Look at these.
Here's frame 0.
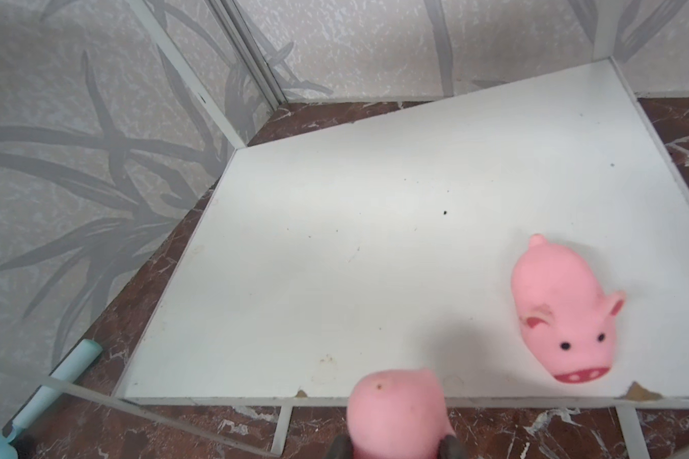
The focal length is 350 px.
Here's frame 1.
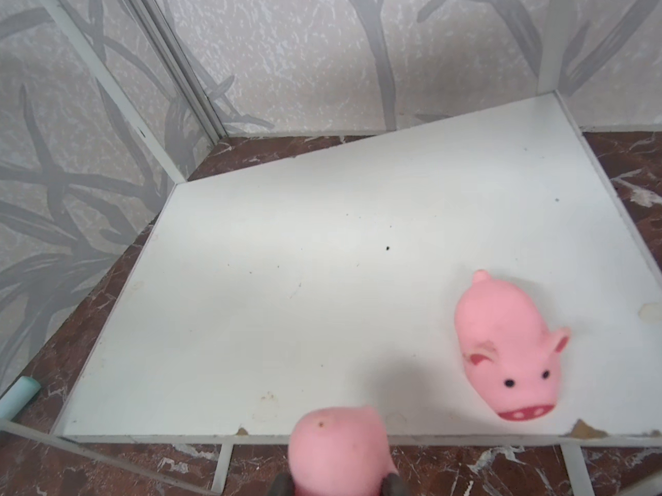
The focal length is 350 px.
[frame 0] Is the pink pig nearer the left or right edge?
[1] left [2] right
2
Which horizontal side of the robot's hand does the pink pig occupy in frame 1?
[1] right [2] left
1
